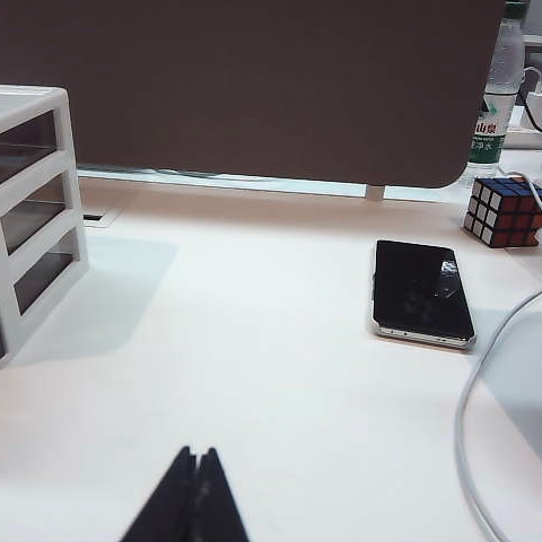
1. Measure the gap from the fingertips to the black phone at (421,291). No need to be exact.
Something like 387 mm.
